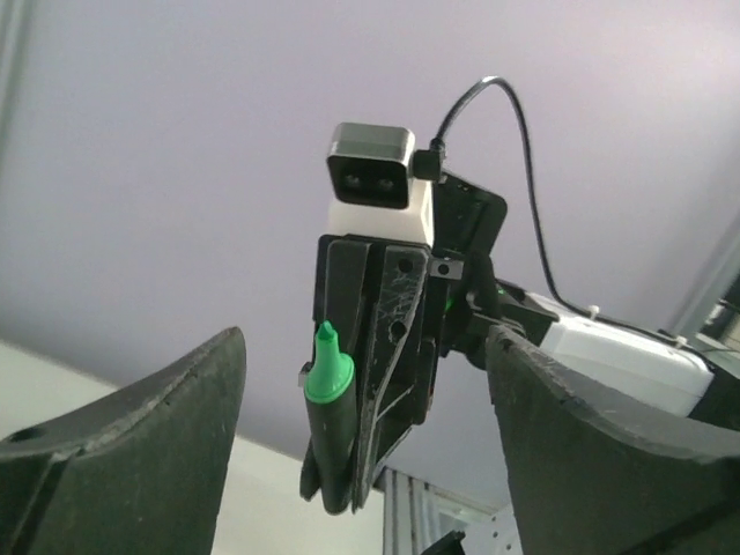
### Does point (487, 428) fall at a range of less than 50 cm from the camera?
No

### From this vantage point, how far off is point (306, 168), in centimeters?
I'd estimate 71.5 cm.

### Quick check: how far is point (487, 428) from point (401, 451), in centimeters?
Looks like 14.7 cm.

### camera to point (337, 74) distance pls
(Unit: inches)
Maybe 26.8 in.

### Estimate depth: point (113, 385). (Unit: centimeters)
Close to 76.0 cm.

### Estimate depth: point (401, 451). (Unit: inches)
About 32.7 in from the camera.

